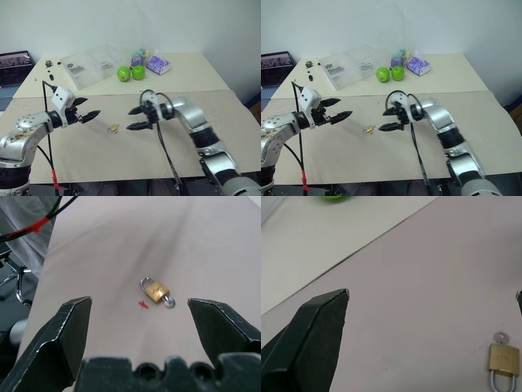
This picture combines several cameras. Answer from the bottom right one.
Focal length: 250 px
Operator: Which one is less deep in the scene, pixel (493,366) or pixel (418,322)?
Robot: Pixel (493,366).
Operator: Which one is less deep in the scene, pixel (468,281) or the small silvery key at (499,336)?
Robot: The small silvery key at (499,336).
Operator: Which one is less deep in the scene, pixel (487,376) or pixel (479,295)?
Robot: Pixel (487,376).
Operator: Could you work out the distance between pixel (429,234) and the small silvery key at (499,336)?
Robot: 5.6in.
